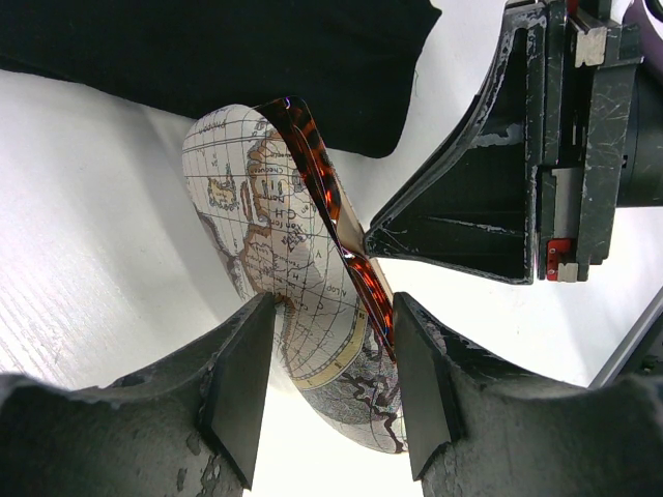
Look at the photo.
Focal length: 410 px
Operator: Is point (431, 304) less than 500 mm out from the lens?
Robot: Yes
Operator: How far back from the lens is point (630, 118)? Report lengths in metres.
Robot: 0.125 m
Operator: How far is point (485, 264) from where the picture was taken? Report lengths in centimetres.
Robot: 17.1 cm
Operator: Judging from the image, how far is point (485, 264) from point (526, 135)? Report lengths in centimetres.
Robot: 5.9 cm
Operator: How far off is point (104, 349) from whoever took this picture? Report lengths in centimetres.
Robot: 16.9 cm
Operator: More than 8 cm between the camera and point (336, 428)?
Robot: Yes
